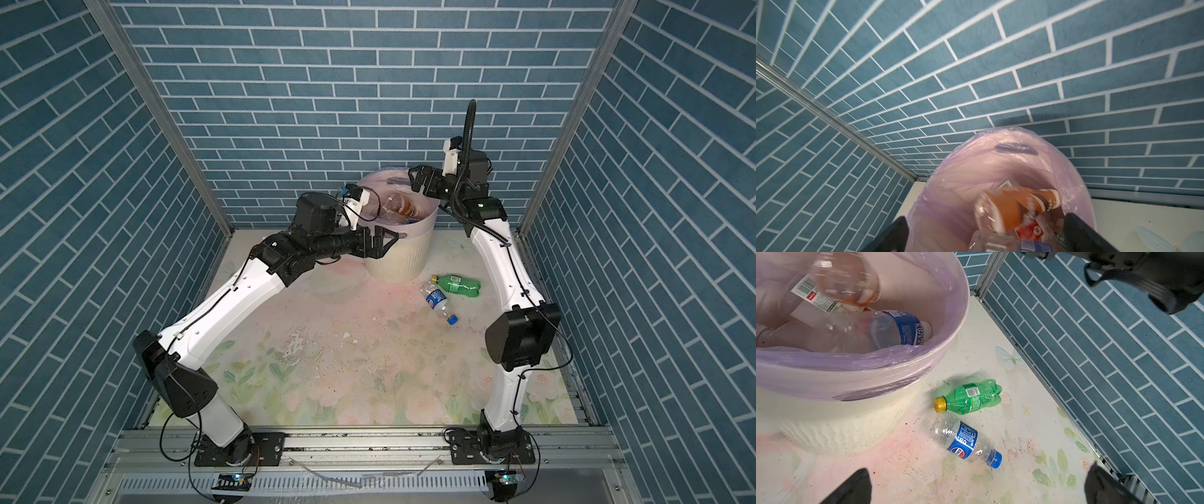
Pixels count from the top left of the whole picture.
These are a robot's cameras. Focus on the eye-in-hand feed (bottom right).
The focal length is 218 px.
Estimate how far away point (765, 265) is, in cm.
27.8
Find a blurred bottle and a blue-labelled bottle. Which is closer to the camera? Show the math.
Blurred bottle: at (842, 275), depth: about 32.3 cm
Blue-labelled bottle: at (896, 330), depth: about 28.5 cm
Compare the depths: 28.5 < 32.3
Closer to the camera: blue-labelled bottle
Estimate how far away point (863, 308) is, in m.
0.344
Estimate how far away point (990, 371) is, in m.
0.624
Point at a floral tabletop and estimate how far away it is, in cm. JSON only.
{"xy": [909, 492], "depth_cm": 39.1}
